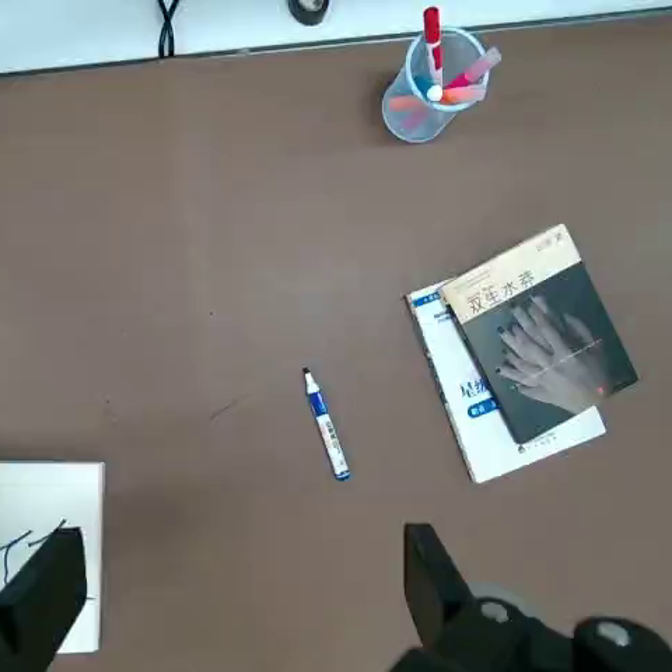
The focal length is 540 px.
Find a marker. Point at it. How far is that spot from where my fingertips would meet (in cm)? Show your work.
Where the fingertips would meet: at (249, 528), depth ≈ 15.6 cm
Marker: at (315, 399), depth ≈ 62.7 cm
Ahead = object depth - fingertip depth = 62.7 - 15.6 = 47.1 cm
Right of the fingertips ≈ 5.1 cm
Down from the fingertips ≈ 1.6 cm
Straight-line distance = sqrt(ahead^2 + right^2 + down^2) = sqrt(47.1^2 + 5.1^2 + 1.6^2) = 47.4 cm
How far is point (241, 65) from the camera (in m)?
0.64
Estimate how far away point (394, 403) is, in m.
0.64
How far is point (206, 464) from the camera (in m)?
0.62
